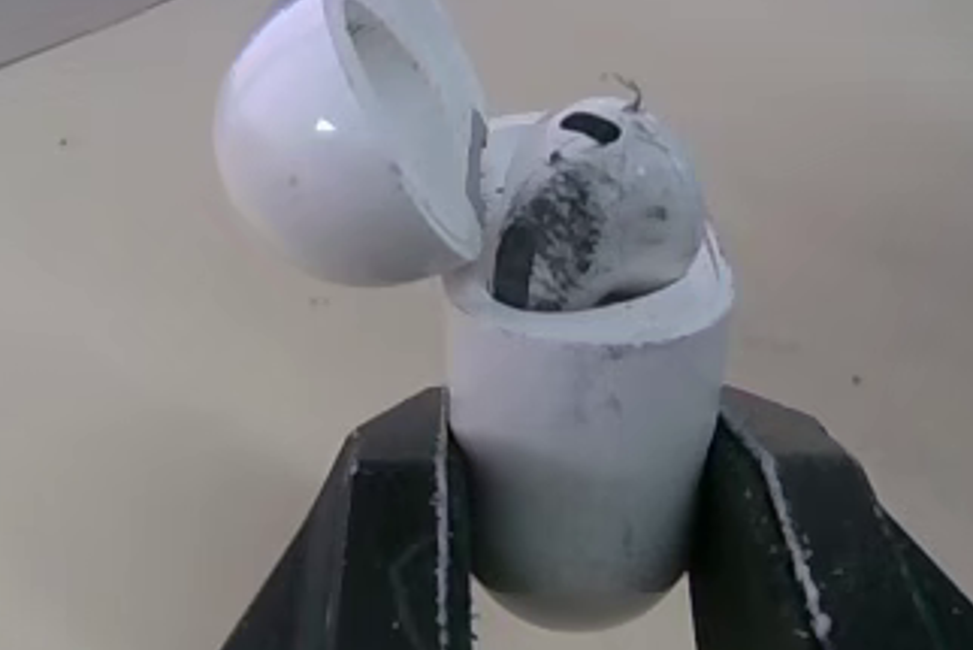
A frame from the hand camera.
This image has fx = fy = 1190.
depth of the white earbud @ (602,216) 7.8 cm.
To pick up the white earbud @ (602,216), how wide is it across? 1.4 cm.
